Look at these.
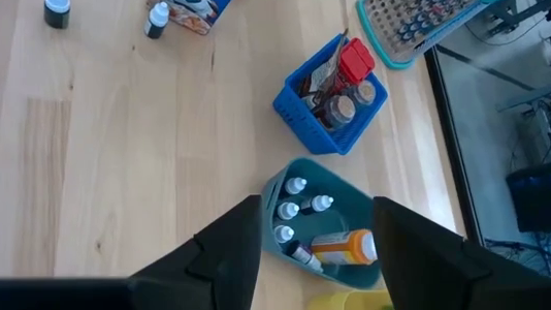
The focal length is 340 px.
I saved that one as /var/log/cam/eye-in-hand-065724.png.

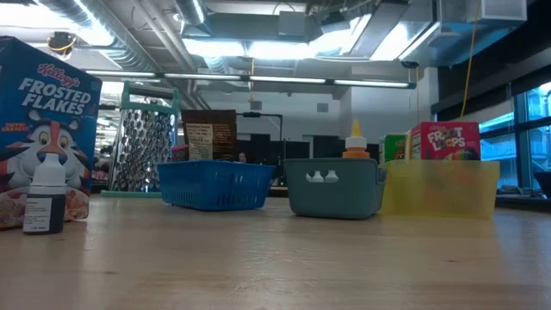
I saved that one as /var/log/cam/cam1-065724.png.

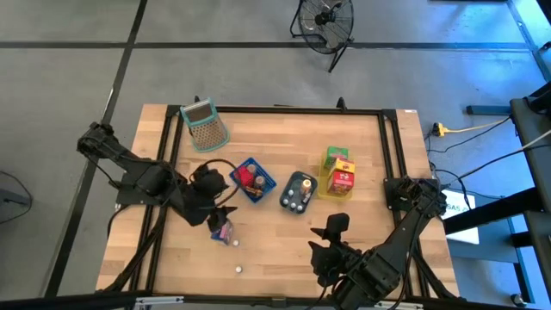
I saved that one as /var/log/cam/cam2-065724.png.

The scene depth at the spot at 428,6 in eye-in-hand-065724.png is 525 millimeters.
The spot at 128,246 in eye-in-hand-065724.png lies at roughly 300 millimeters from the camera.
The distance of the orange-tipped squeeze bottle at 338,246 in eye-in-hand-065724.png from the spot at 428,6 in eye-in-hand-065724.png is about 416 millimeters.
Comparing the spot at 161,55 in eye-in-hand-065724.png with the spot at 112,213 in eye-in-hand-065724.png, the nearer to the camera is the spot at 112,213 in eye-in-hand-065724.png.
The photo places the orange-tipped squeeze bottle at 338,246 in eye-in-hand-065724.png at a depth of 360 millimeters.
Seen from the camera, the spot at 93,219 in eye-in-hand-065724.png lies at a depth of 293 millimeters.
